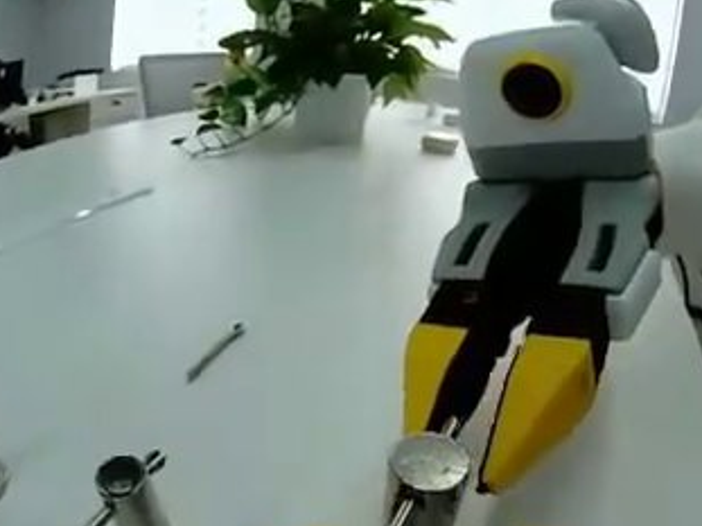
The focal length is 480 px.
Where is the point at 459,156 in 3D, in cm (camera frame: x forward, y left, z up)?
(84.5, -19.3, 19.7)

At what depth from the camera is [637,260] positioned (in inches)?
5.38

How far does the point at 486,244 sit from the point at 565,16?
10.3cm

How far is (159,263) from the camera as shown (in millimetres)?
352

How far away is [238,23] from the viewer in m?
3.015

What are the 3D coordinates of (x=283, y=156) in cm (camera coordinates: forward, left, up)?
(71.9, 10.5, 16.3)

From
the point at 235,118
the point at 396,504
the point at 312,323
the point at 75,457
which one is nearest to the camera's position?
the point at 396,504

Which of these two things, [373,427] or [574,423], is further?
[373,427]

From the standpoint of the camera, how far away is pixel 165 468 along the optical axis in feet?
0.566

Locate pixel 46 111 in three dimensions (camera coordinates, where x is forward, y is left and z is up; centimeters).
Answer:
(299.3, 234.1, 121.8)

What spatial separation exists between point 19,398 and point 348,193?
0.413 meters

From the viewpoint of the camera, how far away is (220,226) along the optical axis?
1.393ft

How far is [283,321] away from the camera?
28.2 cm

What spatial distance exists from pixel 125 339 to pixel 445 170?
56.6cm

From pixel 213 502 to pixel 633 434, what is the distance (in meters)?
0.200

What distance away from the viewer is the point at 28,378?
21.5cm

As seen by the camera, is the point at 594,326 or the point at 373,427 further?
the point at 373,427

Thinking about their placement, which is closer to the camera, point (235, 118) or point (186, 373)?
point (186, 373)

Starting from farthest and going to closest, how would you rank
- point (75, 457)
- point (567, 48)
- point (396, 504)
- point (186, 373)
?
point (186, 373), point (75, 457), point (567, 48), point (396, 504)

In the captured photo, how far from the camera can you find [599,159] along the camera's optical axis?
16.4 centimetres

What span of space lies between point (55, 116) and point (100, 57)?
117.5 centimetres

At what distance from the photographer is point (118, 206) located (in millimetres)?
480

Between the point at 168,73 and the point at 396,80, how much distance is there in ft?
3.549
